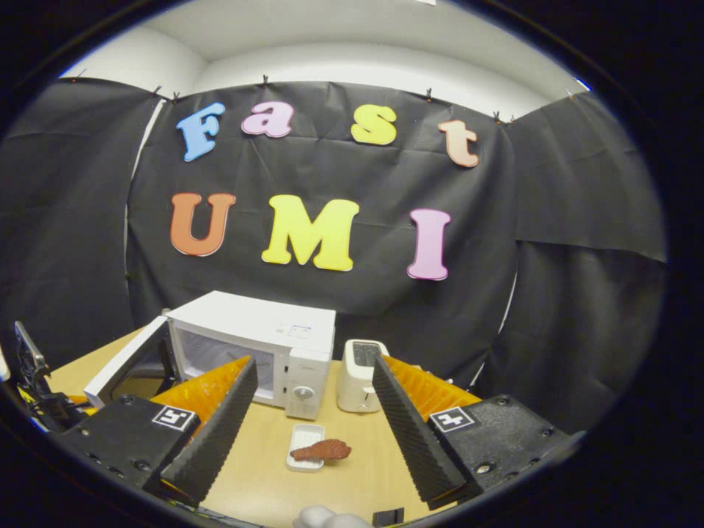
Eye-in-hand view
[request] distance camera the cream toaster
In cm, please.
[reply] about 50.9cm
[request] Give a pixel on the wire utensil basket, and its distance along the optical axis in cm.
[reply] not in frame
[request] Along the viewing direction, how far away is the surface at column 320, row 145? In cm, please.
[reply] about 86.2cm
[request] Find a small white tray. Give the pixel, then the depth in cm.
[reply] column 301, row 440, 37.5cm
[request] quick q: the surface at column 279, row 171 under 60cm from the cam?
[reply] no
[request] Point to the white microwave, then give the depth in cm.
[reply] column 270, row 330, 49.5cm
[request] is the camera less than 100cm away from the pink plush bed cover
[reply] pink plush bed cover not found
